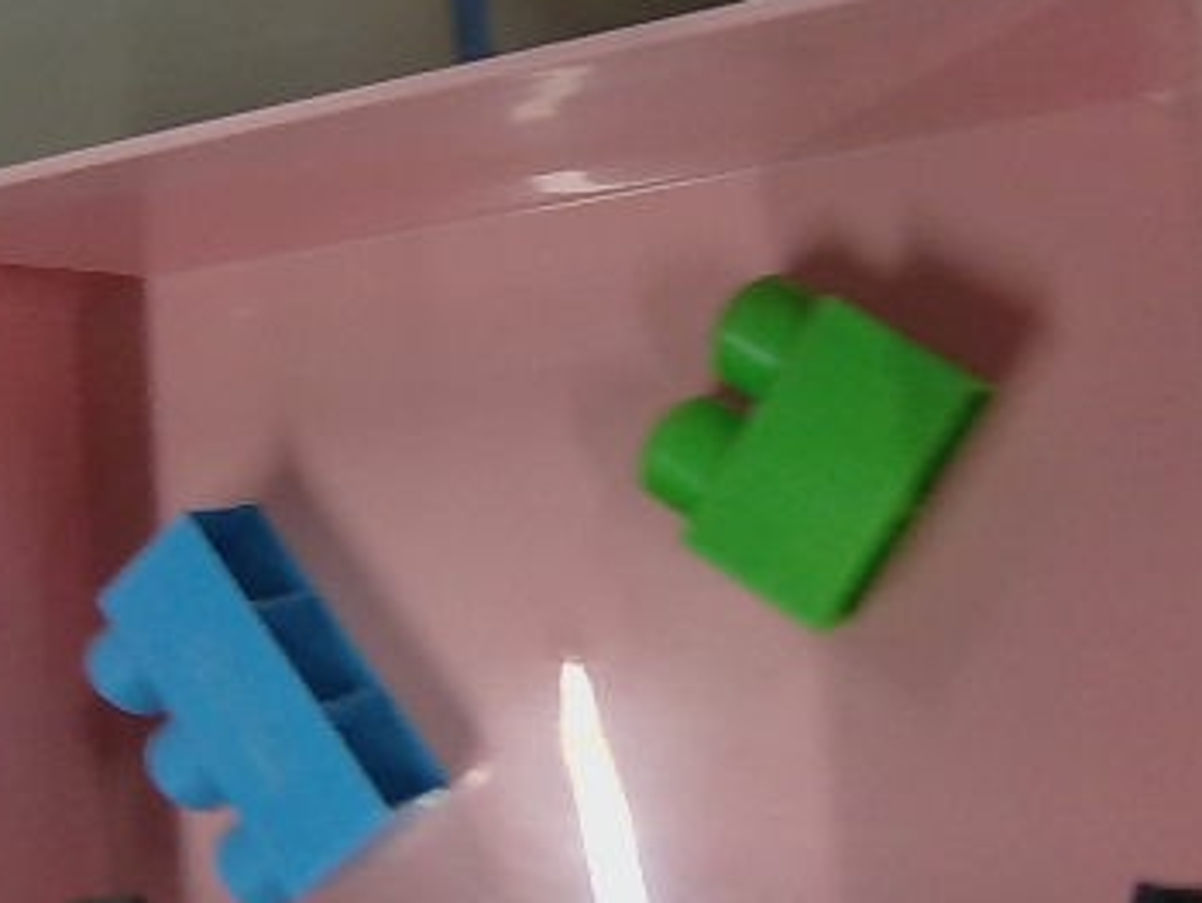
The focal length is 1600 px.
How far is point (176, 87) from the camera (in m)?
0.456
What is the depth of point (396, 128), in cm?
32.6
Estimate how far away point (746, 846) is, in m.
0.377
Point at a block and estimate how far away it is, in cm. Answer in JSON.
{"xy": [286, 733], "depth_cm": 39.2}
